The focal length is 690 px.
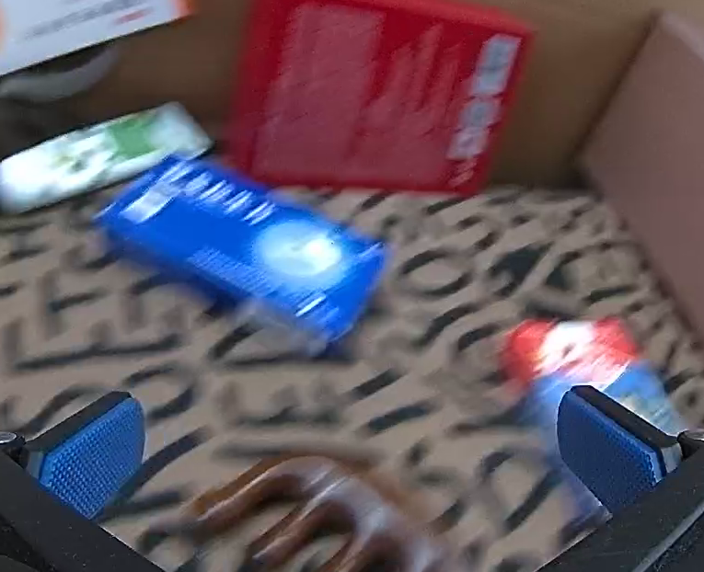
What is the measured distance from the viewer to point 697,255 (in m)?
0.342

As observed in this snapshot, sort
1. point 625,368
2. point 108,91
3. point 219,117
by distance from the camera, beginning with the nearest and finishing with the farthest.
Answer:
point 625,368 < point 108,91 < point 219,117

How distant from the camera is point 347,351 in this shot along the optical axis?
0.893 feet

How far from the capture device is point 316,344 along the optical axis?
0.260 metres

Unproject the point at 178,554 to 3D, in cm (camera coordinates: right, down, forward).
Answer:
(-5.2, 8.2, 19.4)

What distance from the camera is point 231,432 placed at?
231mm

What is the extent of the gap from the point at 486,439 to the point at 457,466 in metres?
0.020

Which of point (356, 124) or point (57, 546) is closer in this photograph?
point (57, 546)

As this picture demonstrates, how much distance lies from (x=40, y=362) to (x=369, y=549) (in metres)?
0.131

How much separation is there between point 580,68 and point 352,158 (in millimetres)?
163

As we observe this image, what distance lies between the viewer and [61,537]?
2.81 inches

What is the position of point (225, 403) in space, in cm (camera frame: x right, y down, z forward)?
(-4.4, 4.2, 23.9)

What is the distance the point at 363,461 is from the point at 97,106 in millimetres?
214

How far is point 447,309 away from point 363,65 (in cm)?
11.6

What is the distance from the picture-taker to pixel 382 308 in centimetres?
29.6

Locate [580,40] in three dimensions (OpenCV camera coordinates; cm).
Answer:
(13.4, -14.1, 36.8)

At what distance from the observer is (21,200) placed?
0.273m

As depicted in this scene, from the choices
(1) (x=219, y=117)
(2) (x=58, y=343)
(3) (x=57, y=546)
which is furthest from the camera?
(1) (x=219, y=117)

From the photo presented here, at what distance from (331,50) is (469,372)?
15.1 centimetres

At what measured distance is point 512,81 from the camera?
0.331 meters

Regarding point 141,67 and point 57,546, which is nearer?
point 57,546

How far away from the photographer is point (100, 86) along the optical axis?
31.0 cm
